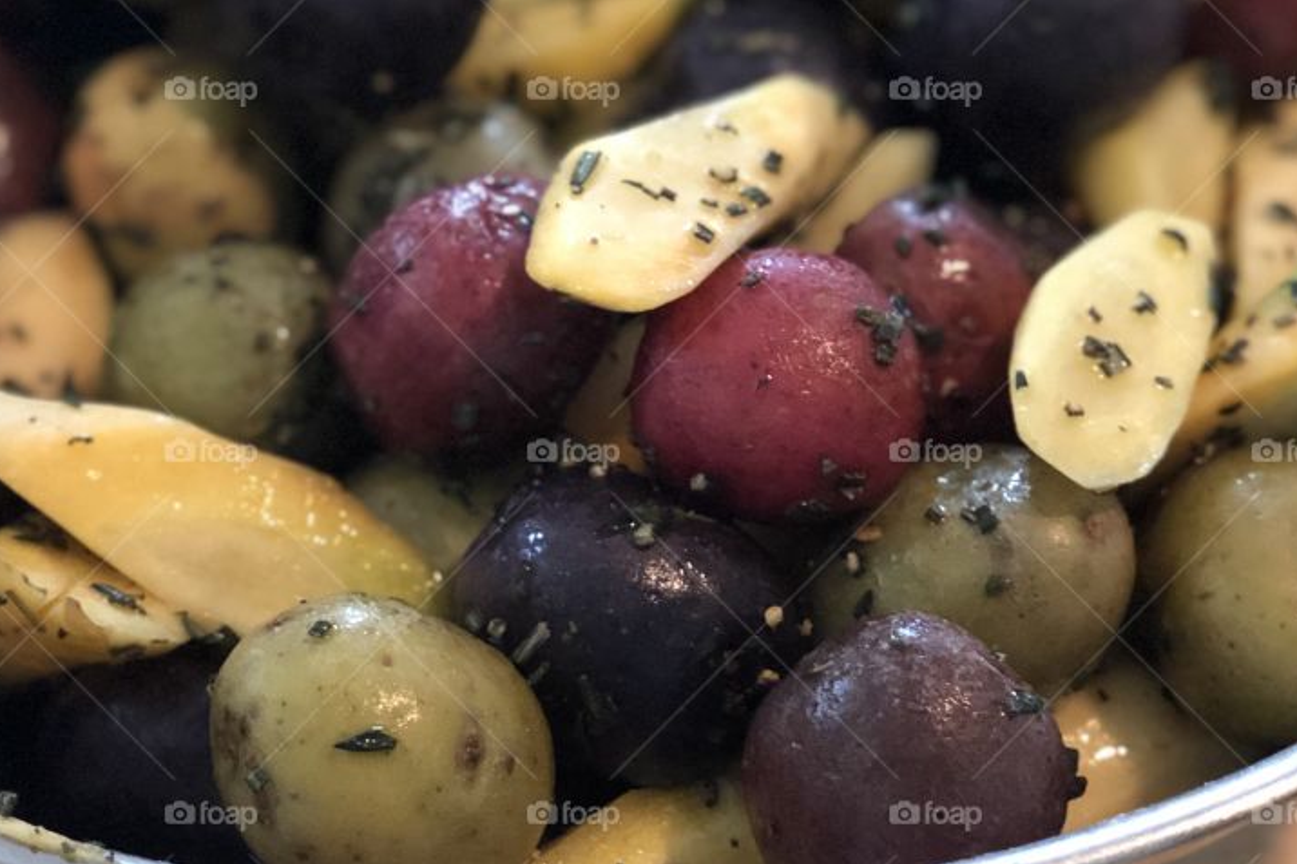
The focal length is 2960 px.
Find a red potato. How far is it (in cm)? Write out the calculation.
Location: (779, 388)
Opposite edges: (631, 397), (924, 381)
Apparent span = sqrt((924 - 631)**2 + (397 - 381)**2) = 293 px
Real span ~ 3.4 cm
Depth = focal length * real span / apparent span = 2960 * 3.4 / 293 = 34.3 cm
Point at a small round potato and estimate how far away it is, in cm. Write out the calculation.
Location: (381, 752)
Opposite edges: (220, 678), (540, 826)
Apparent span = sqrt((540 - 220)**2 + (826 - 678)**2) = 353 px
Real span ~ 4.0 cm
Depth = focal length * real span / apparent span = 2960 * 4.0 / 353 = 33.5 cm
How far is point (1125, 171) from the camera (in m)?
0.408
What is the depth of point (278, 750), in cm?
32.9
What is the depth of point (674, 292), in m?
0.350
